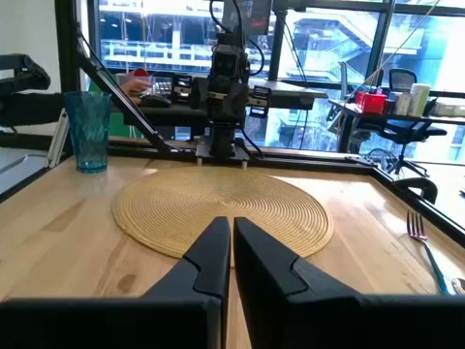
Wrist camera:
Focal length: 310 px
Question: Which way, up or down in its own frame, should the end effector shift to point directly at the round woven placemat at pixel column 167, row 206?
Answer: down

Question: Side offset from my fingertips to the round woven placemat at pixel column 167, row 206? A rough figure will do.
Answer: 71 millimetres left

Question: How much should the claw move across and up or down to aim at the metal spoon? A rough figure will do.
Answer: 307 millimetres right and 205 millimetres down

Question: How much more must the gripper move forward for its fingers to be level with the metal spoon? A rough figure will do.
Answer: 211 millimetres

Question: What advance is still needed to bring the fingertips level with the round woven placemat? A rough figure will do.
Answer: 375 millimetres

